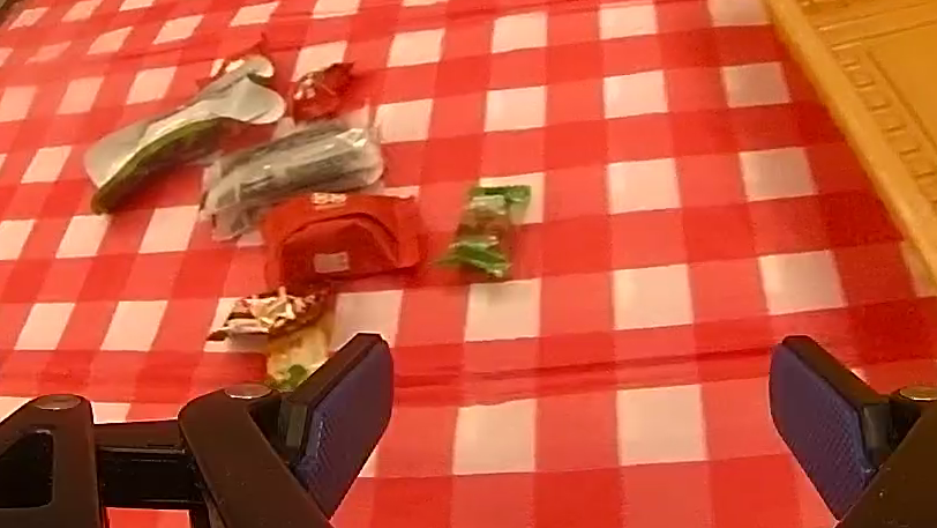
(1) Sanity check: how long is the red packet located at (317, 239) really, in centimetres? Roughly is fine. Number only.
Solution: 6
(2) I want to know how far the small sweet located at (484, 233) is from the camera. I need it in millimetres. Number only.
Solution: 327
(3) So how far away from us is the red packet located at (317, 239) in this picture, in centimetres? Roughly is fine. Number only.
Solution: 32
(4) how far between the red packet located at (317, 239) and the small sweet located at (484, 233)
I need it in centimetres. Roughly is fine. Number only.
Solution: 7
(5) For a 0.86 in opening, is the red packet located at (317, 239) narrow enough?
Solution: Nope
